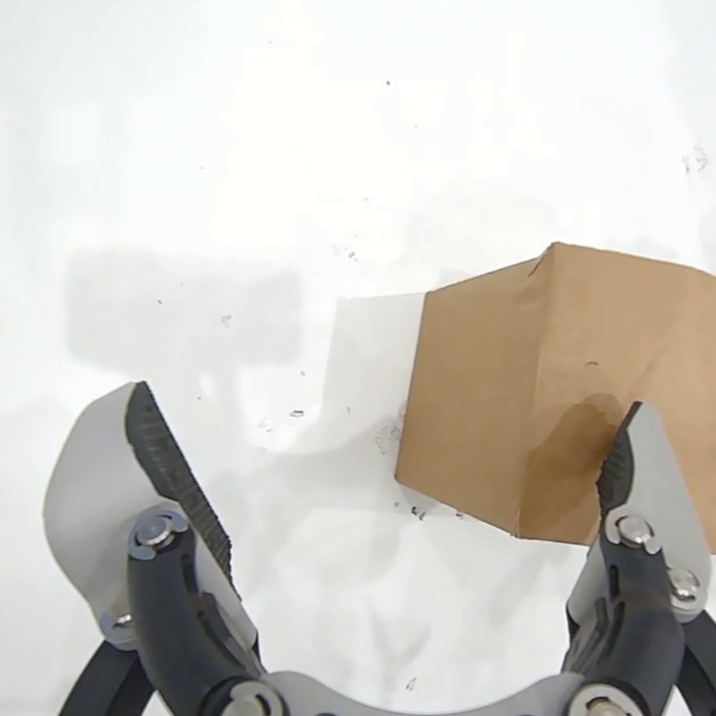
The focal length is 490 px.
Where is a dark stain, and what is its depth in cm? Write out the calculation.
Location: (570, 446)
Edges: (551, 536), (584, 401)
Apparent span = sqrt((584 - 551)^2 + (536 - 401)^2) = 139 px
Physical span: about 4.0 cm
Distance from the camera = focal length * physical span / apparent span = 490 * 4.0 / 139 = 14.1 cm
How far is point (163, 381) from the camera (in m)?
0.157
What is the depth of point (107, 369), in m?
0.149
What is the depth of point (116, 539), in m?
0.085
